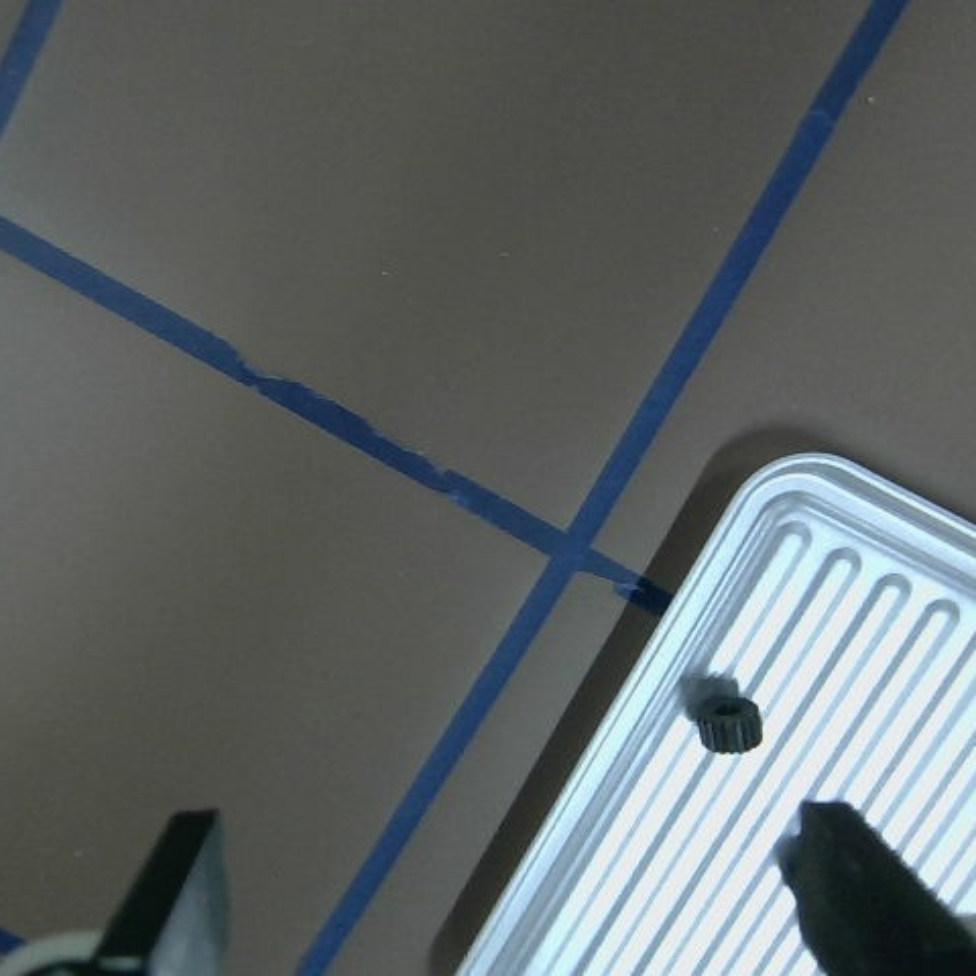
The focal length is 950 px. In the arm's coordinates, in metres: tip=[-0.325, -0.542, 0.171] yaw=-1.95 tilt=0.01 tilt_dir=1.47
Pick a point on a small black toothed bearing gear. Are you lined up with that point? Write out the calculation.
Small black toothed bearing gear: at (726, 720)
Going straight down, the gripper lands at: (477, 596)
Error right in the picture ≈ 0.083 m
Error up in the picture ≈ -0.040 m
Picture right, in the arm's axes = (cos(yaw), sin(yaw)) = (cos(-1.95), sin(-1.95)) = (-0.370, -0.929)
Picture up, in the arm's axes = (-sin(yaw), cos(yaw)) = (0.929, -0.370)
Move = error right × picture right + error up × picture up = 0.083 × (-0.370, -0.929) + (-0.040) × (0.929, -0.370) = (-0.068, -0.062) m
Target = tip + move = (-0.325, -0.542) + (-0.068, -0.062) = (-0.393, -0.604) m
Distance to move = √((-0.068)² + (-0.062)²) = 0.092 m
Lined up (within 0.02 m)? 0.092 ≥ 0.02, so no
